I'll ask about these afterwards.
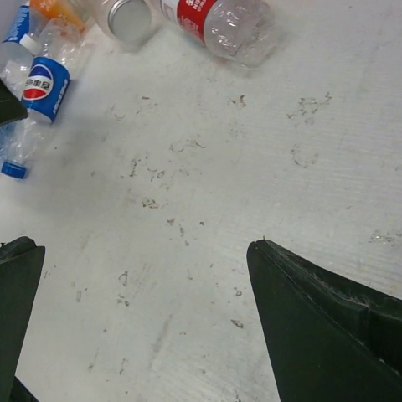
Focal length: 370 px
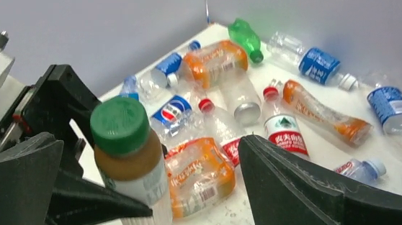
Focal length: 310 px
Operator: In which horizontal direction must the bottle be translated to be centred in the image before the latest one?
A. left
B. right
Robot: B.
